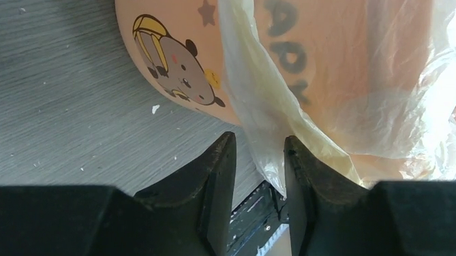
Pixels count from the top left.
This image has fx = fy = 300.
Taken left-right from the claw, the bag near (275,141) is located 8 mm right.
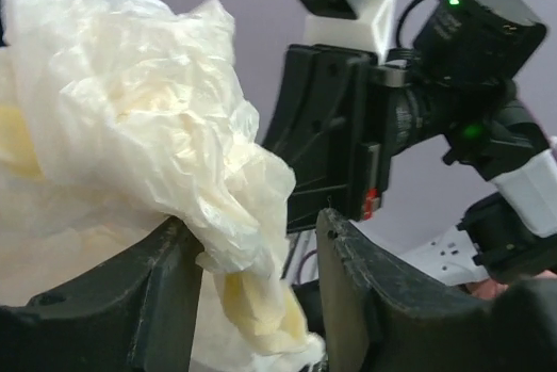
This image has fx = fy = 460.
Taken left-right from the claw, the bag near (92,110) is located 42 mm left.
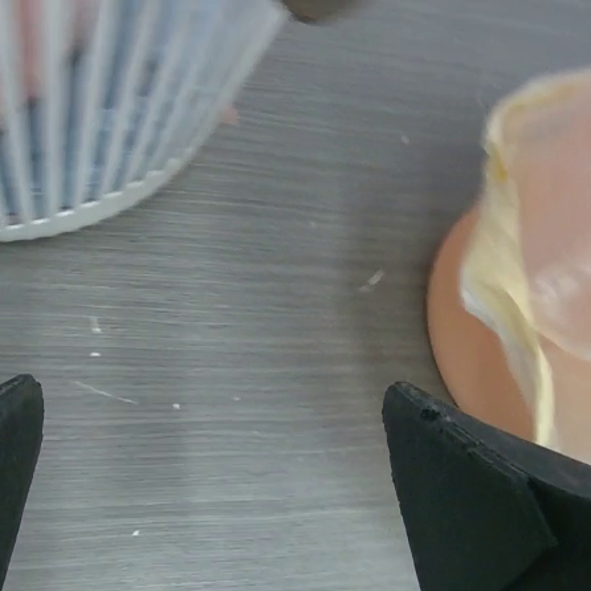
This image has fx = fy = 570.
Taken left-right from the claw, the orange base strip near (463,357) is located 152 mm right.
